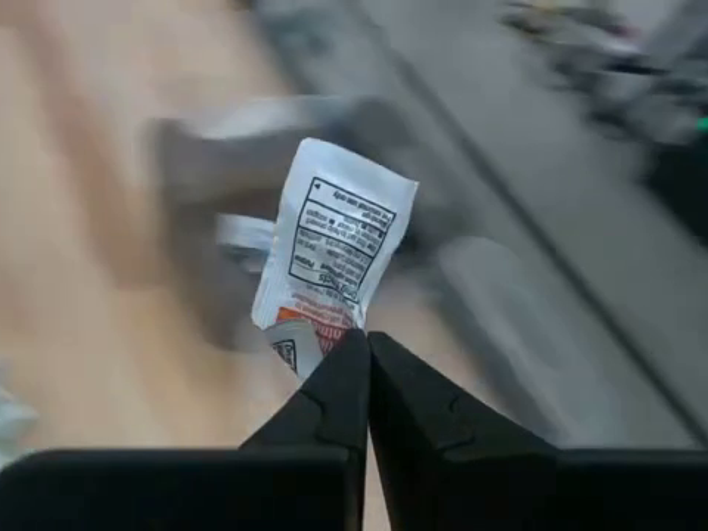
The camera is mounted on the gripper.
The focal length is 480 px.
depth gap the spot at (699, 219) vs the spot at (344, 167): 1.935m.
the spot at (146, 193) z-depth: 0.337m.
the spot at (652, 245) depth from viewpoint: 2.081m.
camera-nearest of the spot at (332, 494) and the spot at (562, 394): The spot at (332, 494).
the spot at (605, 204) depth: 2.114m.
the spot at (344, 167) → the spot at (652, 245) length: 2.330m.
